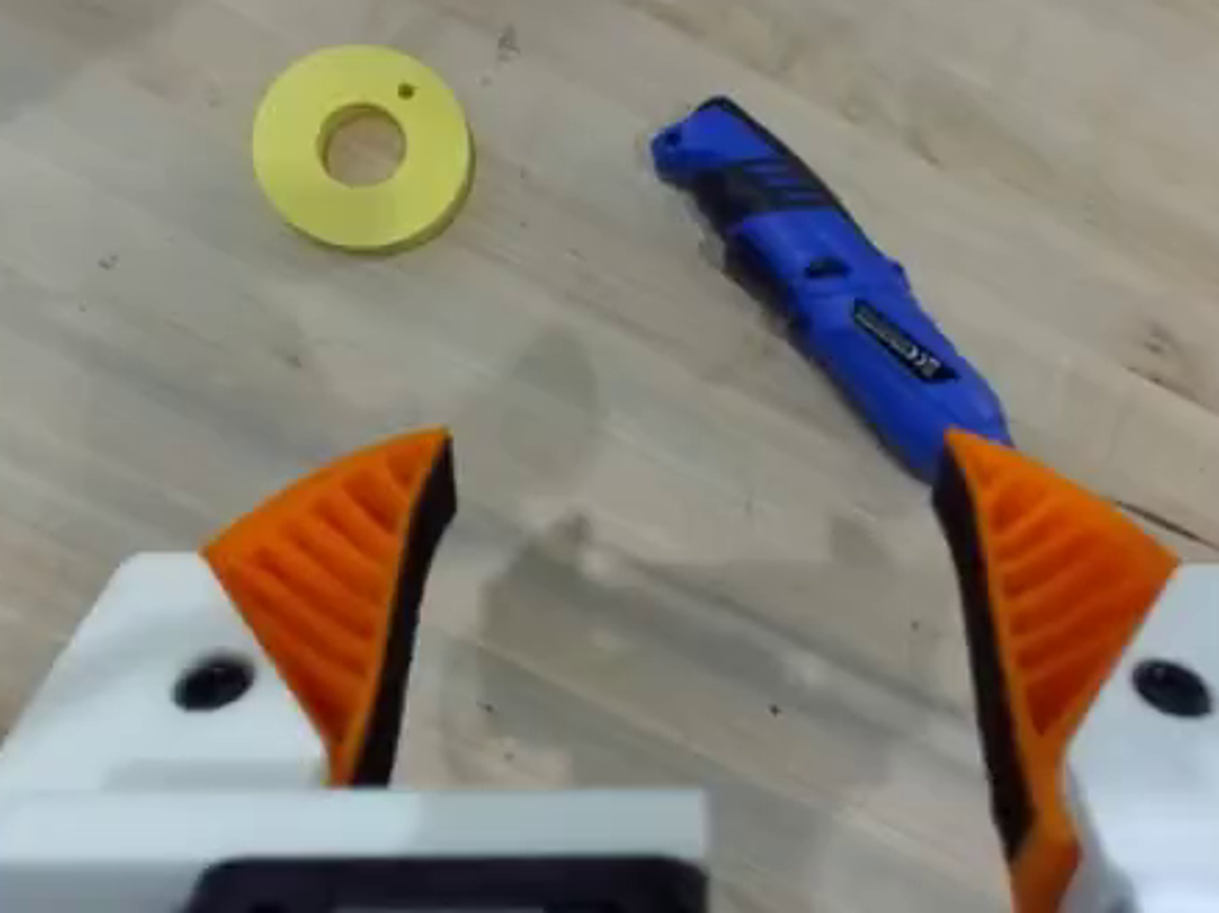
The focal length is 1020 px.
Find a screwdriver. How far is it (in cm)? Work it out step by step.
Pixel: (822, 288)
Edges: (787, 327), (878, 250)
Apparent size = √((878 - 787)² + (327 - 250)²) = 119 px
Actual size ≈ 5.0 cm
Depth = focal length · actual size / apparent size = 1020 · 5.0 / 119 = 42.9 cm
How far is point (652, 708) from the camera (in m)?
0.431
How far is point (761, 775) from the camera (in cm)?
43.3
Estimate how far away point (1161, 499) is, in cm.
47.1
